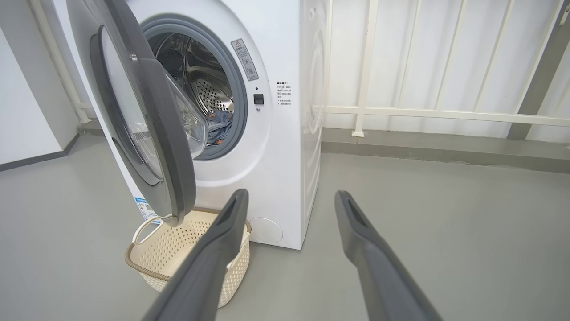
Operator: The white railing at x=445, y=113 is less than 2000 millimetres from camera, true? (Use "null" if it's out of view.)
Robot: Yes.
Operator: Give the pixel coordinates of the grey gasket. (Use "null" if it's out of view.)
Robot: x=242, y=88
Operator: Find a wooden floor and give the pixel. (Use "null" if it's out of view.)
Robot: null
